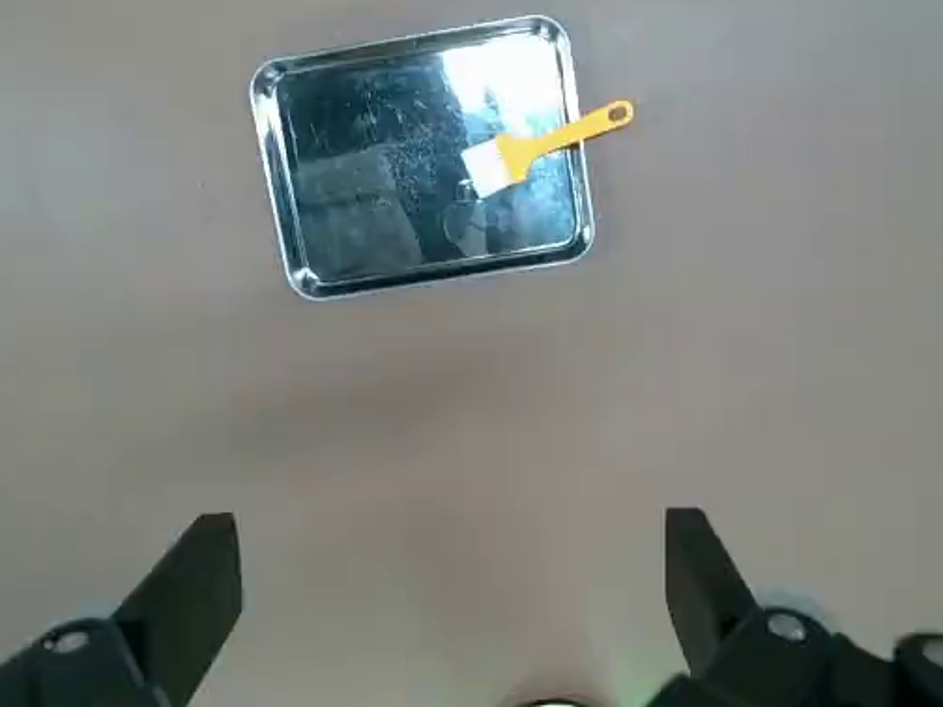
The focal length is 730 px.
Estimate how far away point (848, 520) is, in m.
0.661
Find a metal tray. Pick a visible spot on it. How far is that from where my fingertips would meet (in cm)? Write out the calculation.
Where the fingertips would meet: pixel (458, 514), depth: about 15.6 cm
Metal tray: pixel (369, 126), depth: about 61.5 cm
Ahead = object depth - fingertip depth = 61.5 - 15.6 = 45.9 cm
Right of the fingertips: about -10.1 cm
Down from the fingertips: about -16.9 cm
Total distance = sqrt(ahead^2 + right^2 + down^2) = sqrt(45.9^2 + (-10.1)^2 + (-16.9)^2) = 49.9 cm
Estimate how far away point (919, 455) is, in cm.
64.9
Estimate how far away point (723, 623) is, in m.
0.105
